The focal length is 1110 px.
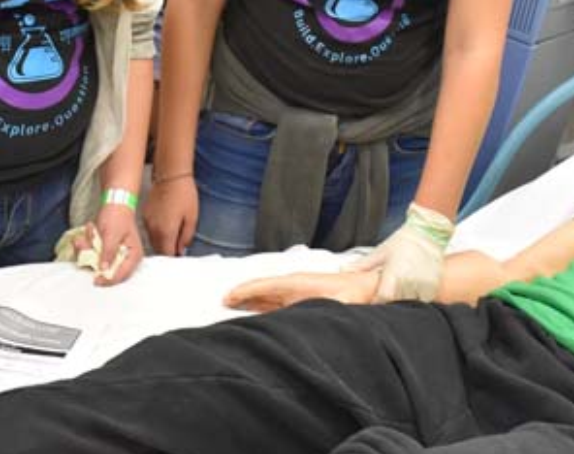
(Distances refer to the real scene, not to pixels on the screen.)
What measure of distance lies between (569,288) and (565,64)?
0.97 meters

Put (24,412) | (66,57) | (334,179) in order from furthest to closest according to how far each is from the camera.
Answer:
(334,179) → (66,57) → (24,412)

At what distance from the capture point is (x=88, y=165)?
60.9 inches

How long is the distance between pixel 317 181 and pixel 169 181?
0.24 meters

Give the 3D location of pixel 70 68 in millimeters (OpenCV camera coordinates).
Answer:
(-282, -206, 1438)

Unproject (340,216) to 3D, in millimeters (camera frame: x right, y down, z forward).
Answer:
(87, -19, 1818)

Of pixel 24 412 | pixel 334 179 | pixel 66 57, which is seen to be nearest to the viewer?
pixel 24 412

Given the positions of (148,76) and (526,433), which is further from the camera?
(148,76)

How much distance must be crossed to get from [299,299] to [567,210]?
60 cm

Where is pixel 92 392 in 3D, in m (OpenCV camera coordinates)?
(-0.21, 0.18, 1.24)

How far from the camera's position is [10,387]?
1371mm

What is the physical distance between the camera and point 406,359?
1.38 meters

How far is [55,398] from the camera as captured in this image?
4.02 feet

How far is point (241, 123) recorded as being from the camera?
1754 mm

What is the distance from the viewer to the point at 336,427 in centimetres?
134

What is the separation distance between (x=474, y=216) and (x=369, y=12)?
481 millimetres

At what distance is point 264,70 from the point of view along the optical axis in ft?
5.57

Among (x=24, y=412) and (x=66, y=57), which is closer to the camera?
(x=24, y=412)

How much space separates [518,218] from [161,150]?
0.63 metres

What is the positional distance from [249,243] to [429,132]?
0.35m

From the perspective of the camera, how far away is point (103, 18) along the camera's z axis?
1449mm

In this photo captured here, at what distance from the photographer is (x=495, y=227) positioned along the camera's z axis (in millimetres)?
1916
